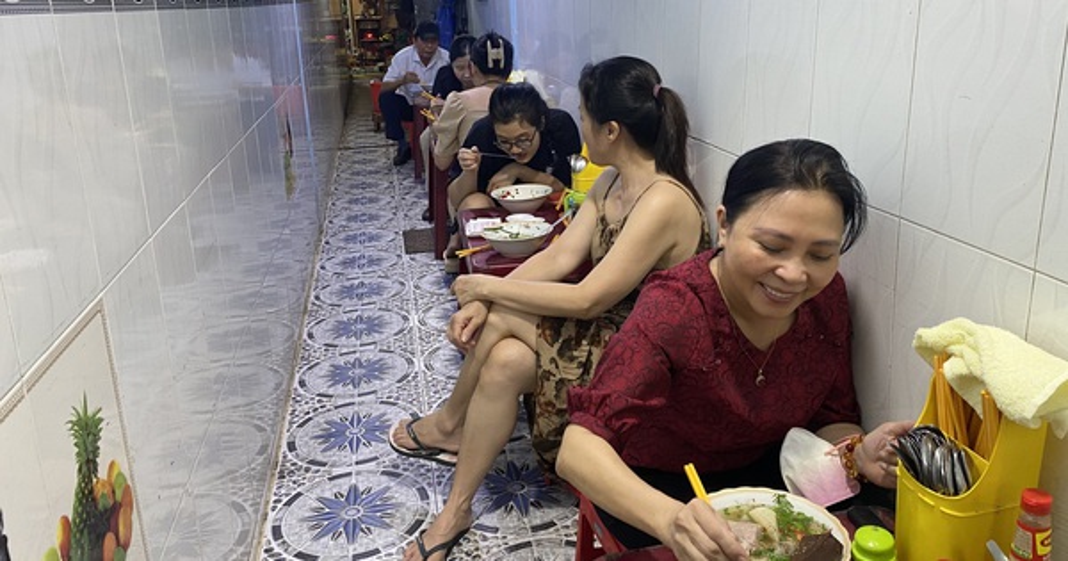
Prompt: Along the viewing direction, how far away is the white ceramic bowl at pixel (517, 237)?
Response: 2.85 m

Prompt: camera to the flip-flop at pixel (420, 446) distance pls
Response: 2.87 m

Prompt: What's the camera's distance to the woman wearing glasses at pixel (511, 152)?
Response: 3.43 m

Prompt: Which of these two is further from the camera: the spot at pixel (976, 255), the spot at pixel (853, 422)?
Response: the spot at pixel (853, 422)

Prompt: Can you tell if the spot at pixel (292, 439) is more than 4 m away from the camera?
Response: no

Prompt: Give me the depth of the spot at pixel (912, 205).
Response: 1.89 m

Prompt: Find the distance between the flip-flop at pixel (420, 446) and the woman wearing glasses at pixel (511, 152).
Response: 0.99 m

